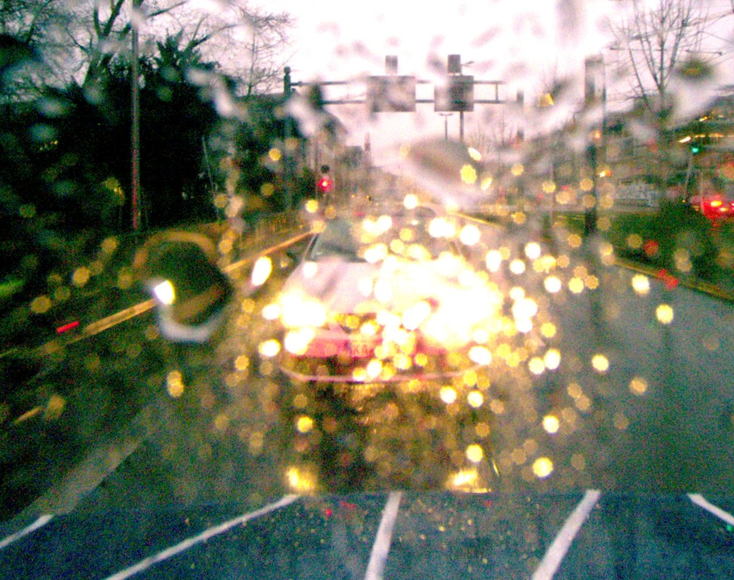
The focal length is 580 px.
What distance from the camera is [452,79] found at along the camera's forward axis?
2664cm

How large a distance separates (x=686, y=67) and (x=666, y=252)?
13.3 ft

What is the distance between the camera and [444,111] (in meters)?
26.9

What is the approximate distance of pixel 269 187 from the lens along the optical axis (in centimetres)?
3167

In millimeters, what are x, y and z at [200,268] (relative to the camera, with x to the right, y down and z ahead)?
(-3683, -519, 13311)

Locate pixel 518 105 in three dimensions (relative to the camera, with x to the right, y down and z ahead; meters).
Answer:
(7.12, -8.63, 26.22)

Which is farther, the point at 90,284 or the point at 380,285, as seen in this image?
the point at 90,284

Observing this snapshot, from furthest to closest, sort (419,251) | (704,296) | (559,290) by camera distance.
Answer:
(559,290)
(704,296)
(419,251)

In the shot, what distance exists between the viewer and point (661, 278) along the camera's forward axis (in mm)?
9708

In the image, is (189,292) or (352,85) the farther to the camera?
(352,85)

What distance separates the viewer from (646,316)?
7.54 meters

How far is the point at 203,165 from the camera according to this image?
2041 centimetres

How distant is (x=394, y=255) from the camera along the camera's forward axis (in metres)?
6.54

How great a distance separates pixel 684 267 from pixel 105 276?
10.2 metres

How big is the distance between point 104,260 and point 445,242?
5.95 m

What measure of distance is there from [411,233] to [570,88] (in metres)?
18.5

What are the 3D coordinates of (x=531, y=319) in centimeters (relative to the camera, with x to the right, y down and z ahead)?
(218, 38, 776)

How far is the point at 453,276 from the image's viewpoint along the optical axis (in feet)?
17.6

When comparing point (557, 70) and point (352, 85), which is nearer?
point (557, 70)

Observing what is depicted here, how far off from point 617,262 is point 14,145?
46.1 feet

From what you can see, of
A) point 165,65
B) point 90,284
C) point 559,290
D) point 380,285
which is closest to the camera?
point 380,285

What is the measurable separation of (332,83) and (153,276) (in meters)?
18.1

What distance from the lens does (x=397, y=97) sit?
26802 millimetres
